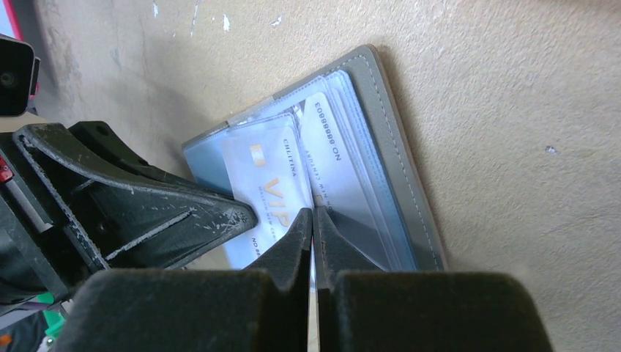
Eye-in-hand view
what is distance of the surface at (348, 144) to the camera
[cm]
12.6 centimeters, roughly.

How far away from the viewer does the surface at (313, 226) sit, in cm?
12.6 centimeters, roughly.

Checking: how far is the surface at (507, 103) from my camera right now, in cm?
About 9.6 centimeters from the camera.

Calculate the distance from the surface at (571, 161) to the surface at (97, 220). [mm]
It's about 211 millimeters.

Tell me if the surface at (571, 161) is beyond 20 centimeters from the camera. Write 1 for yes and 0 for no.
0

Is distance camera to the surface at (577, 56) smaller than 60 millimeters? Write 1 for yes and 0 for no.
0

